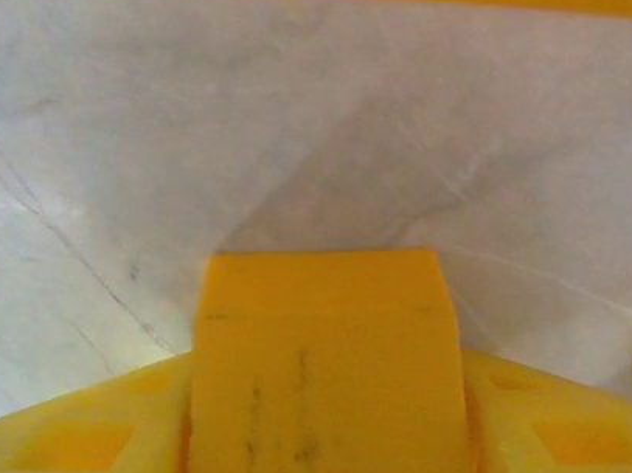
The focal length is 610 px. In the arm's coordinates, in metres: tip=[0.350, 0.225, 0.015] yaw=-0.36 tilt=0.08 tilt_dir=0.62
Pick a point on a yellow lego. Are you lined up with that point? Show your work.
Yellow lego: at (329, 400)
Spot straight below the gripper: (330, 383)
Offset right in the picture ≈ -0.001 m
Offset up in the picture ≈ 0.014 m (as if seen from straight overhead; perspective puts the point's pixel below the landing spot)
Picture right, in the arm's axes = (cos(yaw), sin(yaw)) = (cos(-0.36), sin(-0.36)) = (0.936, -0.352)
Picture up, in the arm's axes = (-sin(yaw), cos(yaw)) = (0.352, 0.936)
Move = offset right × picture right + offset up × picture up = -0.001 × (0.936, -0.352) + 0.014 × (0.352, 0.936) = (0.004, 0.013) m
Goal = tip + move = (0.350, 0.225) + (0.004, 0.013) = (0.354, 0.238) m
Length of the move = √(0.004² + 0.013²) = 0.014 m
Lined up (within 0.02 m)? 0.014 < 0.02, so yes
